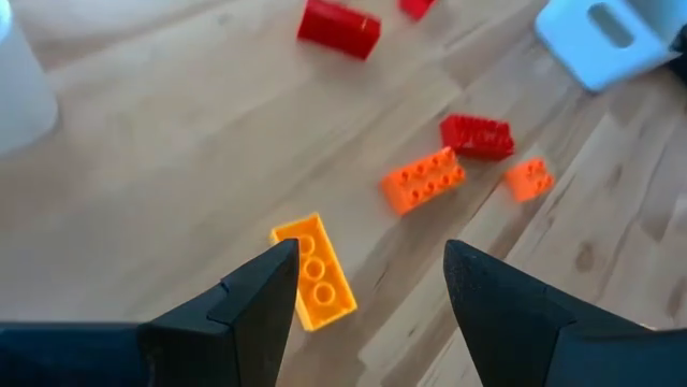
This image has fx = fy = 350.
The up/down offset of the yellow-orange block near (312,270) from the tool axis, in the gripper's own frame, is 6.3 cm down.
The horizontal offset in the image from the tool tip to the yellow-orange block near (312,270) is 3.1 cm left.
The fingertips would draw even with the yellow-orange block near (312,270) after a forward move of 9.3 cm.
